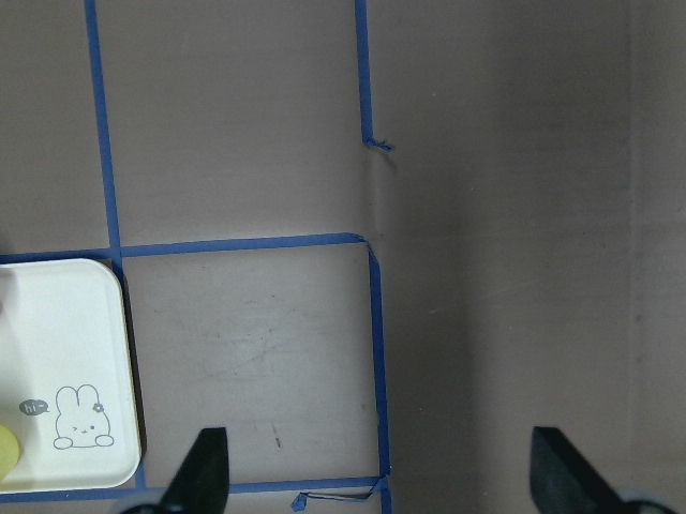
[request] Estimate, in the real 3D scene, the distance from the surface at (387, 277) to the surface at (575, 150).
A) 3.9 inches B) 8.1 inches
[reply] B)
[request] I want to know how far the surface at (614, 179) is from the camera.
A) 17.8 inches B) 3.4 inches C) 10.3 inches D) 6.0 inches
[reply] A)
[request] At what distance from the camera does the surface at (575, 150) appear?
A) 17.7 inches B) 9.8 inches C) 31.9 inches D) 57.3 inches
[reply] A)
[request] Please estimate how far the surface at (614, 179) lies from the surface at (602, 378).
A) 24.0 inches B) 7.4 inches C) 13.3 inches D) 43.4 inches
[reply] B)
